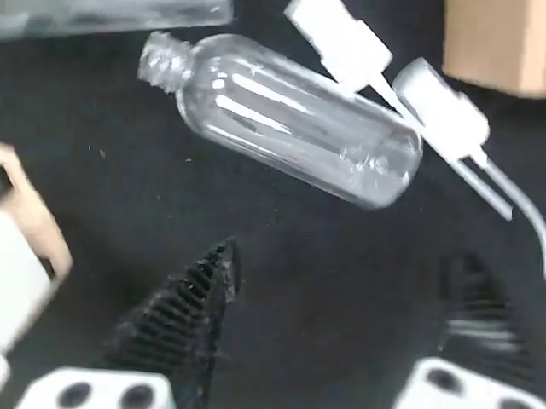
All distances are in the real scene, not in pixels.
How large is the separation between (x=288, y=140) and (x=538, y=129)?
0.136 meters

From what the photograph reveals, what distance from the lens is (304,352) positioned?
0.811 ft

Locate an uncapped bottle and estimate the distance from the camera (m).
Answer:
(290, 119), 0.171 m

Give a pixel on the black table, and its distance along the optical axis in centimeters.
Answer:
(341, 214), 20.9 centimeters

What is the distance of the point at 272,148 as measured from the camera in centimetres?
17.6

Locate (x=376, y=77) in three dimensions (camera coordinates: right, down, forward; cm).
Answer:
(5.0, -5.7, 17.9)

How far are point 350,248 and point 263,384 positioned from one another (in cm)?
11.3

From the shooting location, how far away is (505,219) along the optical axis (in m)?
0.224

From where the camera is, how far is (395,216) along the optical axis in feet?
0.699

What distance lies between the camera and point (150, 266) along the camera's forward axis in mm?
207

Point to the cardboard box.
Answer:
(495, 43)

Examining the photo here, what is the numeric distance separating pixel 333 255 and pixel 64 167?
14.4 cm

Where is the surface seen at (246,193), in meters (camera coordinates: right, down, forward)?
(-0.011, -0.004, 0.196)

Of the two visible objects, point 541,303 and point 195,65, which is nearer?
point 195,65

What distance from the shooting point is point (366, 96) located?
0.597 feet

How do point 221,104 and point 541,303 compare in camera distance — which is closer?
point 221,104

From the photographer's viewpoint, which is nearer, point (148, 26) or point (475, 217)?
point (148, 26)

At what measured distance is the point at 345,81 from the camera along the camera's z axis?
6.99 inches

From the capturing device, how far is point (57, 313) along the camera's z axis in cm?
21.4

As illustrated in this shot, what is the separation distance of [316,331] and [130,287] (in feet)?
0.375
